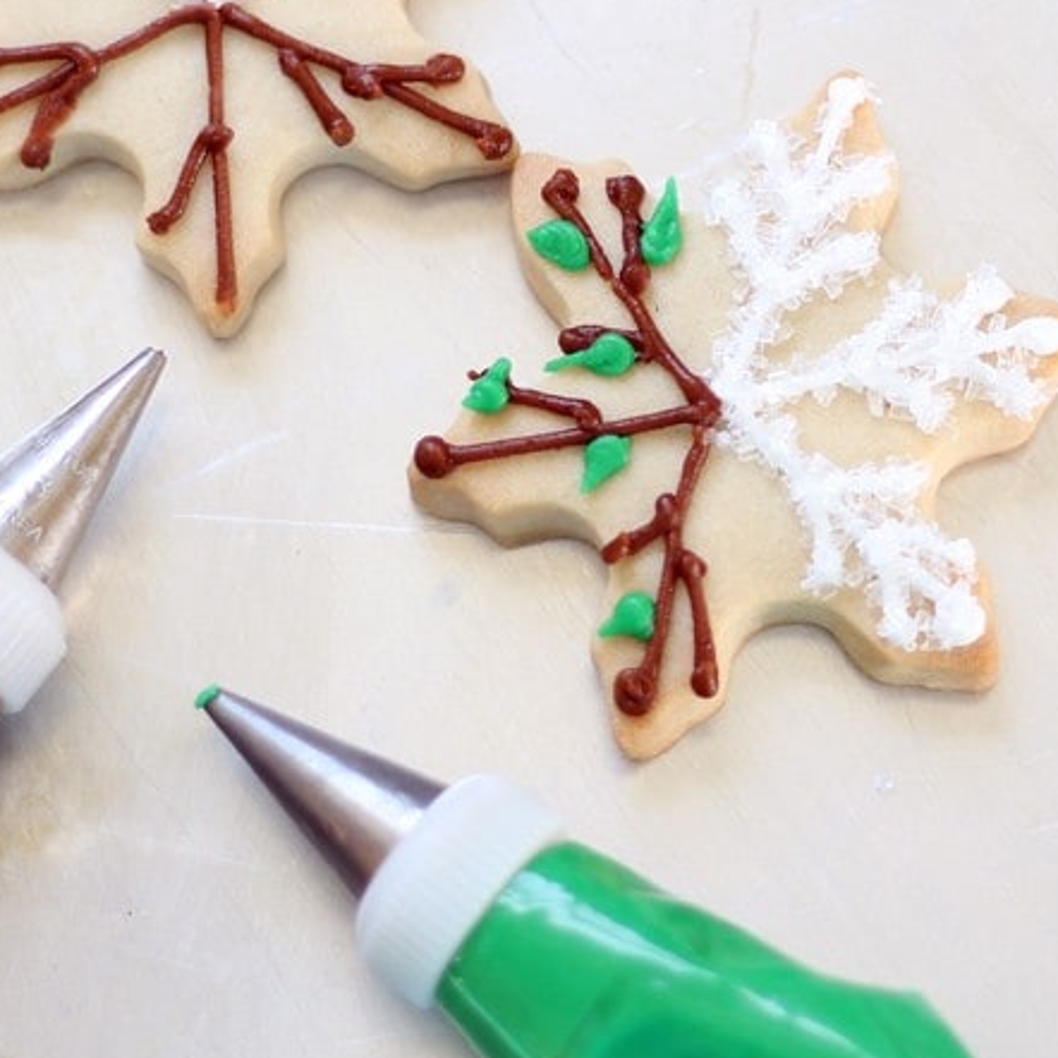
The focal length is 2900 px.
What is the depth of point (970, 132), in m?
0.413
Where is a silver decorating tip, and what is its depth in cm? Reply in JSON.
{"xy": [326, 783], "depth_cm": 35.7}
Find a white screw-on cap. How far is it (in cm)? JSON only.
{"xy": [448, 879], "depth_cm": 34.4}
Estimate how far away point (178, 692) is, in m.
0.382
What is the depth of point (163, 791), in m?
0.377
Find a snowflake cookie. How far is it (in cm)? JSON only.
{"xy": [752, 415], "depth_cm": 38.4}
